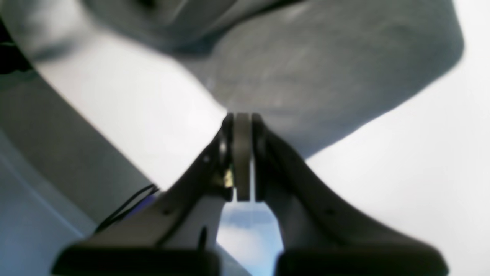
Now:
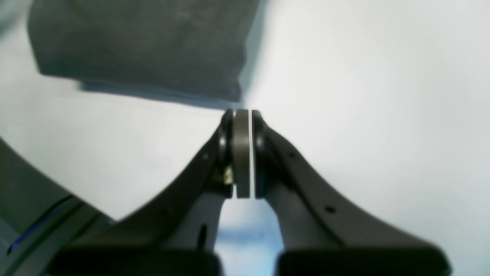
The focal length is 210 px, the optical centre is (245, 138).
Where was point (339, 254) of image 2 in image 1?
on the gripper
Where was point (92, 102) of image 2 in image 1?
hidden
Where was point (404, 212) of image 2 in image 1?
out of view
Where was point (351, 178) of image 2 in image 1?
[462, 253]
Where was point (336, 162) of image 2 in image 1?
[452, 236]
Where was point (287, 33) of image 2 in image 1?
[452, 105]
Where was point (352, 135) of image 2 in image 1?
[480, 215]
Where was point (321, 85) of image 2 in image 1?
[468, 161]
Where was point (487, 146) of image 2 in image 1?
out of view
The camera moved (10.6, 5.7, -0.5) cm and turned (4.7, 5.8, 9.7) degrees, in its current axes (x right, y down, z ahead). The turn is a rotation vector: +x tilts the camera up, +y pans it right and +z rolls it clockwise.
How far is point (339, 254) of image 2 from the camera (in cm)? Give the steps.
In image 1: it moves with the camera, so can't triangulate
Depth ≈ 3.8 cm
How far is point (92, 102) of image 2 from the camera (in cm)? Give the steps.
In image 1: hidden, so can't triangulate
Depth ≈ 20.1 cm
